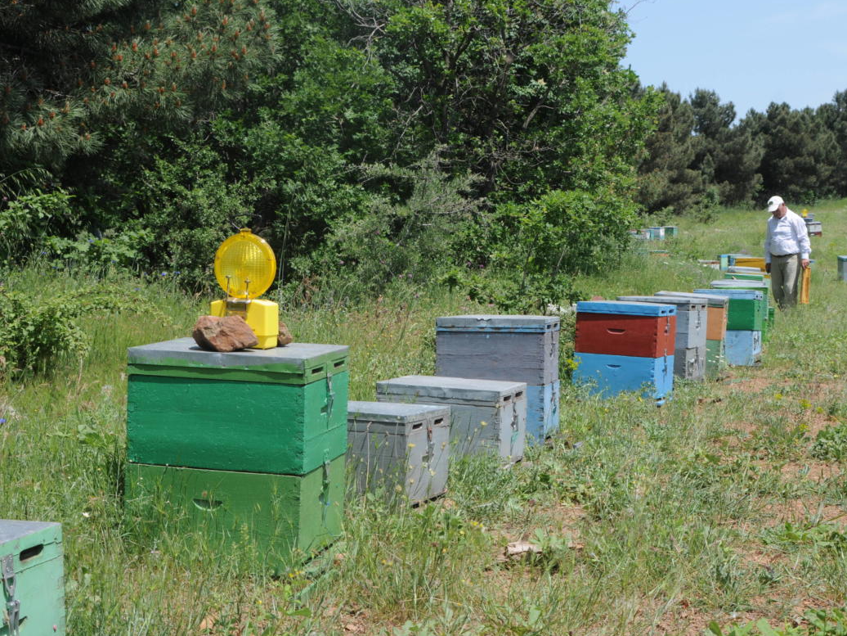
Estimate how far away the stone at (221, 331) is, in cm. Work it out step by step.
Endpoints: (192, 336), (256, 336)
True size ≈ 23.9 cm
Size in the image = 256 − 192 = 64 px
Focal length ≈ 830 px
Distance from the camera = focal length × true size / size in the image = 830 × 23.9 / 64 = 310.0 cm
